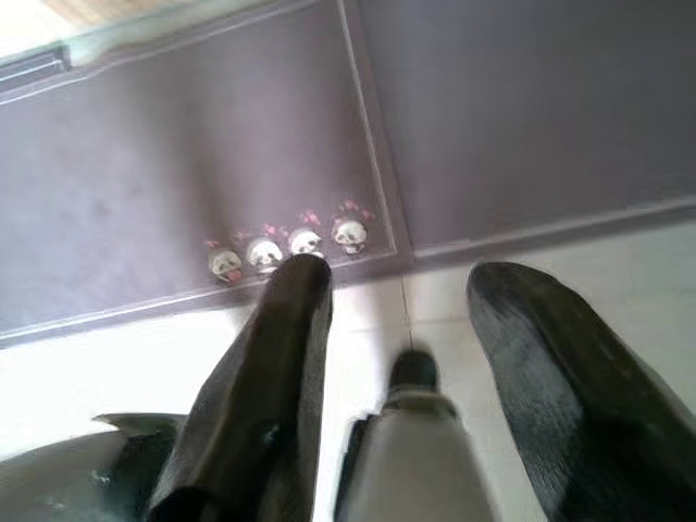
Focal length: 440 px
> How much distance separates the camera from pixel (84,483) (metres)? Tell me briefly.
Roughly 0.26 m.
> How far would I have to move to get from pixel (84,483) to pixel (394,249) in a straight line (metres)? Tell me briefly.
Somewhere around 0.46 m.
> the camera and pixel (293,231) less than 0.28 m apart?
No.
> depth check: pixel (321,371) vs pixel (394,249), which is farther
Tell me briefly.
Pixel (394,249) is farther.
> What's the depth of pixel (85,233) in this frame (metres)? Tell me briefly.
Pixel (85,233) sits about 0.72 m away.
